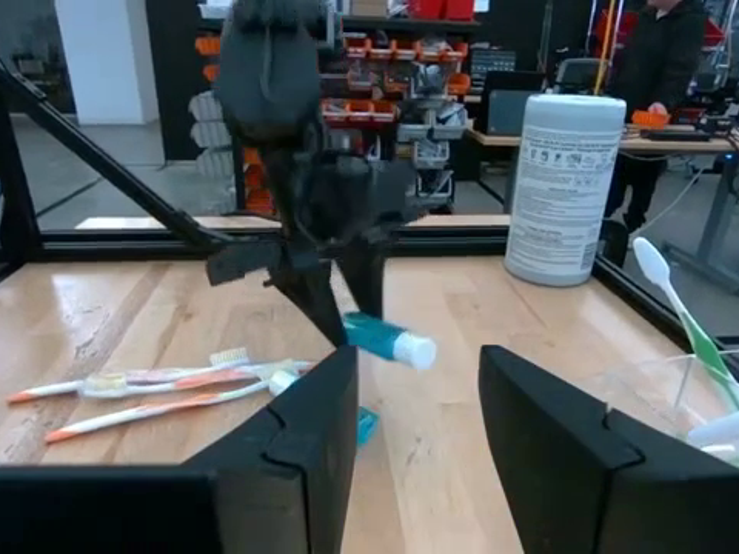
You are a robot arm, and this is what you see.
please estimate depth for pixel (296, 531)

roughly 54 mm

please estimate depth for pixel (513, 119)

roughly 2146 mm

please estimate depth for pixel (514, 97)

roughly 2117 mm

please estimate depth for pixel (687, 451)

roughly 61 mm

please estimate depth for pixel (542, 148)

roughly 550 mm

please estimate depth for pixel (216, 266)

roughly 330 mm

